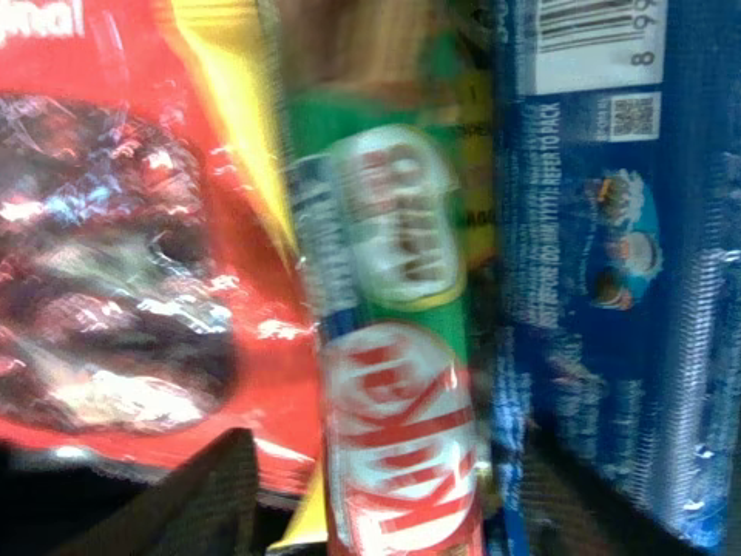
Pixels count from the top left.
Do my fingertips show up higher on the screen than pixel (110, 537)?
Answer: yes
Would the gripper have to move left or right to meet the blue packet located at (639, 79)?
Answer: right
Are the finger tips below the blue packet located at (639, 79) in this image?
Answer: yes
